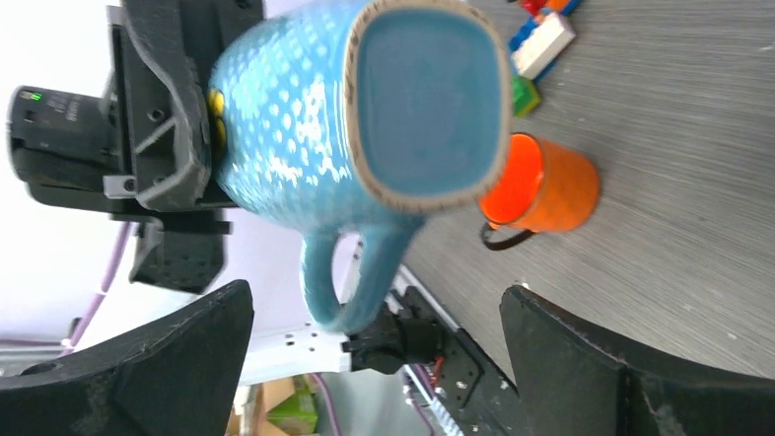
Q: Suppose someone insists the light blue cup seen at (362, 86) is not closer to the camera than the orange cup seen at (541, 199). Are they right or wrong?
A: Wrong.
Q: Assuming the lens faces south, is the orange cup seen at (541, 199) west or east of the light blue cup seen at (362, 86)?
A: West.
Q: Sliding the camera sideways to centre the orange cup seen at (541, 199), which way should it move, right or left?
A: Right.
